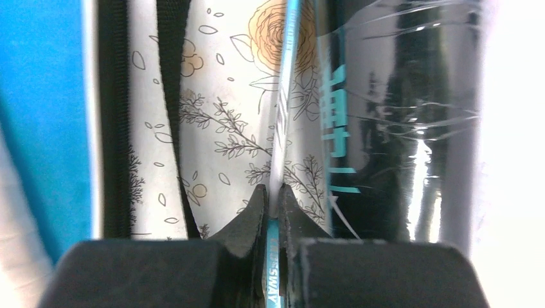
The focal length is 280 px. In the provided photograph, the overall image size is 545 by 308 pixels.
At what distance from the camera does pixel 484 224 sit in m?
0.186

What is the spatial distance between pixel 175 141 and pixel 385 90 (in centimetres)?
10.0

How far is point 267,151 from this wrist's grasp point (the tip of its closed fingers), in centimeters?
2.2

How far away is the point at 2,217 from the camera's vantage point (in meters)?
0.128

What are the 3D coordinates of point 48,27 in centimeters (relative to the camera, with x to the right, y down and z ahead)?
(-10.1, -5.8, 12.3)

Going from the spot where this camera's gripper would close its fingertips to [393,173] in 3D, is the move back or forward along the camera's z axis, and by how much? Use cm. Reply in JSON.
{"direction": "back", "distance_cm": 4.8}

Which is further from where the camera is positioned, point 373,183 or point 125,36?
point 125,36

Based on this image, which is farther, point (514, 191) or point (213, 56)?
point (514, 191)

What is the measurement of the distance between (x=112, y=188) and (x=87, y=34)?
0.072 meters

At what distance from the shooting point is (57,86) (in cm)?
12.7

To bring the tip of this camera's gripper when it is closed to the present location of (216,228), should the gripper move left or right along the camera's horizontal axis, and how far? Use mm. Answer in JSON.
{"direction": "left", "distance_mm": 31}

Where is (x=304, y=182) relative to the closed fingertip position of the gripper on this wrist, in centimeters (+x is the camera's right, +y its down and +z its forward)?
(1.7, -0.4, 0.8)

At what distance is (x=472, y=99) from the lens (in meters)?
0.100

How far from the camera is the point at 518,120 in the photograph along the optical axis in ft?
0.575

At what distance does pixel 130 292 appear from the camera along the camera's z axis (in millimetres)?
30

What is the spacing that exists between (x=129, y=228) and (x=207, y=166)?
0.167 feet

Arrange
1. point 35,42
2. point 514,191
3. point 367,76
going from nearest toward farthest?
point 367,76 → point 35,42 → point 514,191

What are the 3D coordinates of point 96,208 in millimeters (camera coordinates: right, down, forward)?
(-88, 26, 136)

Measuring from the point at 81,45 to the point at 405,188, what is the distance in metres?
0.152

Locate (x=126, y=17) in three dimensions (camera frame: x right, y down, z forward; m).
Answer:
(-0.069, -0.065, 0.128)

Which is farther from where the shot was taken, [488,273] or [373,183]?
[488,273]

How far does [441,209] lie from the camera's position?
4.07 inches

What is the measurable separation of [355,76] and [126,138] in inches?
4.31

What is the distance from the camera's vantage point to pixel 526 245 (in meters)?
0.198

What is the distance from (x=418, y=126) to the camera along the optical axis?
9.7cm

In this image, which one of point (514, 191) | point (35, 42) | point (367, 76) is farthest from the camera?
point (514, 191)

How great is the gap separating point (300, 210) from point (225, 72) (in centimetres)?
8.1
